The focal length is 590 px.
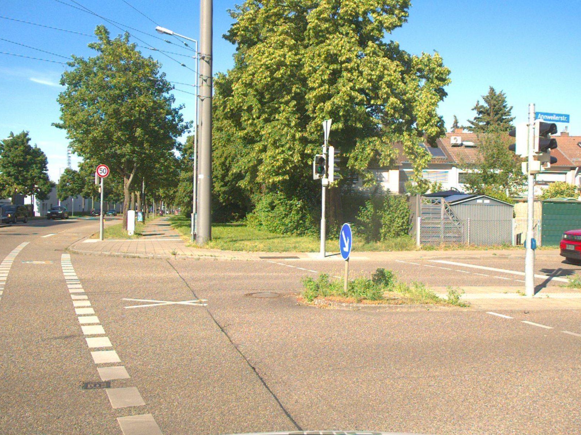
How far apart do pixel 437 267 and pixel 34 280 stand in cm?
986

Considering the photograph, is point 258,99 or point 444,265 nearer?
point 444,265

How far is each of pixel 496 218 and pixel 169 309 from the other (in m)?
16.4

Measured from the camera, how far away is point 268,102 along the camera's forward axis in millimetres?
23160

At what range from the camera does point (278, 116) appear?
803 inches

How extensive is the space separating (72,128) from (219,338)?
32.0m

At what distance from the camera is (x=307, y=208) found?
102 feet

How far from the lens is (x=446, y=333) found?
7.40 m

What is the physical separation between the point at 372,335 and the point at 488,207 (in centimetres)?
1634

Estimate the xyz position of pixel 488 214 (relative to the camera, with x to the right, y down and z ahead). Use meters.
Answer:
(7.51, -0.12, 22.08)

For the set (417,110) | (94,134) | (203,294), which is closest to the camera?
(203,294)

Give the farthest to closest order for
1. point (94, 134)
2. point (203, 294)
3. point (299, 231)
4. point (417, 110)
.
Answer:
1. point (94, 134)
2. point (299, 231)
3. point (417, 110)
4. point (203, 294)

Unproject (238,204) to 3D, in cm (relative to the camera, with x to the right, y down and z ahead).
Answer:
(-545, -134, 6174)

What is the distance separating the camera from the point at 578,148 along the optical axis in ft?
164

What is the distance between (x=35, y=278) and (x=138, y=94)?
2815cm

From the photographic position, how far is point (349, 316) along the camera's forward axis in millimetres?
8522

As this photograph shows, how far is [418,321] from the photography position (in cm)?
826

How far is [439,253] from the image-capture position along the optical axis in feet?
62.6

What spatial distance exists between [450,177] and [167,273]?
37.1 meters

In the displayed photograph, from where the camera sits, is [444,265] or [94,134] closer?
[444,265]

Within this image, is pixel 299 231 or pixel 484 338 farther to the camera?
pixel 299 231

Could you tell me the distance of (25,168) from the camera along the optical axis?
222 feet

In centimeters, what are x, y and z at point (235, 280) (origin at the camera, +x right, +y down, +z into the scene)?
(-119, 128, 1259)
